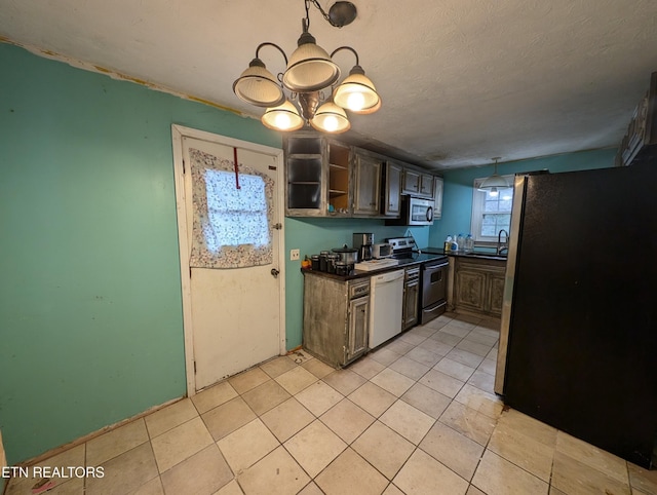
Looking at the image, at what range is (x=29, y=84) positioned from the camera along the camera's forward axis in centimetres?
141

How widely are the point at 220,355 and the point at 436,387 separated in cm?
202

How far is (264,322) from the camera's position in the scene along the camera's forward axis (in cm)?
256

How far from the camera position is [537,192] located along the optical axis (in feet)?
6.03

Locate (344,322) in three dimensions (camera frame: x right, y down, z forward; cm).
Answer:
(16, 75, 243)

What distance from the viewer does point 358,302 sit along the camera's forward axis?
8.29 ft

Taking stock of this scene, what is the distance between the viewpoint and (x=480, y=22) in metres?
1.20

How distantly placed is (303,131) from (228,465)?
2.77 meters

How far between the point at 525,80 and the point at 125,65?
266 centimetres

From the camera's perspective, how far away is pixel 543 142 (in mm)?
2951

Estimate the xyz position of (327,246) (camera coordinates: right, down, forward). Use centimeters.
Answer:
(-1, -1, 308)

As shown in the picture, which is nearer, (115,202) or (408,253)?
(115,202)

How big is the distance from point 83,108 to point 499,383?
3691 mm

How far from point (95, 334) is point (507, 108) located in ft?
11.9

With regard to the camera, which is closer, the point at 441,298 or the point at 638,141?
the point at 638,141

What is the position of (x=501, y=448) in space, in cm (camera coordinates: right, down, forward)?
(117, 136, 166)

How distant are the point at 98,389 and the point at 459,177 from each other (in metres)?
5.35

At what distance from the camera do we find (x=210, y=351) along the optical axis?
7.27 ft

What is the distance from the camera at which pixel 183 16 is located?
1.19m

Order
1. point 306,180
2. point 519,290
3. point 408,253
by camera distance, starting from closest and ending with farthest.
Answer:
point 519,290 < point 306,180 < point 408,253

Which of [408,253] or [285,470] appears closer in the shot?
[285,470]

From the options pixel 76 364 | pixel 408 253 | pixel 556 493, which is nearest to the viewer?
pixel 556 493

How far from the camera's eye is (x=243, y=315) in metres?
2.41
